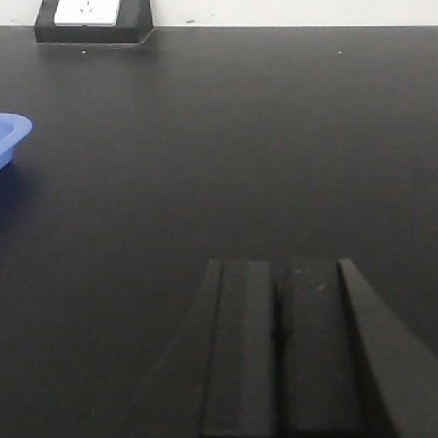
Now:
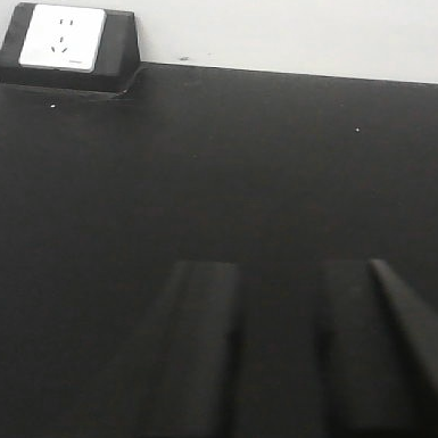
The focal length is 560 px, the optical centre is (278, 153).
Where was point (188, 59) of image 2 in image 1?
[194, 21]
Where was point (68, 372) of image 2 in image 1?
[120, 175]
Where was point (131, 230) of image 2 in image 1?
[158, 109]
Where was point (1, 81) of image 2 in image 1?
[39, 40]
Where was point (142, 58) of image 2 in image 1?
[155, 23]
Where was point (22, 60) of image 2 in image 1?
[56, 20]
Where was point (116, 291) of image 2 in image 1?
[151, 138]
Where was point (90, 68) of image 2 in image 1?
[113, 23]
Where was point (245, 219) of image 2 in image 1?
[250, 100]
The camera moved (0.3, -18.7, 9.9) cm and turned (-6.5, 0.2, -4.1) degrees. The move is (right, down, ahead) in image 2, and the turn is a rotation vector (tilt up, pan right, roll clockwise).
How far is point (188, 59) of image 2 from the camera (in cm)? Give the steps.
Match in image 1: (194, 21)
Lens distortion: small
Corrected for the turn = (194, 21) rotated by (6.5, -0.2, 4.1) degrees = (201, -54)
Disparity in y = -54 − 59 = -113 px
Pixels from centre = -54 − 153 = -207 px
Depth = (focal length × move down − pixels from centre × move ahead) / disparity = (560 × (-18.7) − (-207) × 9.9) / (-113) = (-10472 − (-2049.3)) / (-113) = -8422.7 / (-113) = 74.5 cm
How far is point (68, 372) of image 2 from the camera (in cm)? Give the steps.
Match in image 1: (120, 175)
Lens distortion: small
Corrected for the turn = (120, 175) rotated by (6.5, -0.2, 4.1) degrees = (118, 100)
Disparity in y = 100 − 372 = -272 px
Pixels from centre = 100 − 153 = -53 px
Depth = (focal length × move down − pixels from centre × move ahead) / disparity = (560 × (-18.7) − (-53) × 9.9) / (-272) = (-10472 − (-524.7)) / (-272) = -9947.3 / (-272) = 36.6 cm
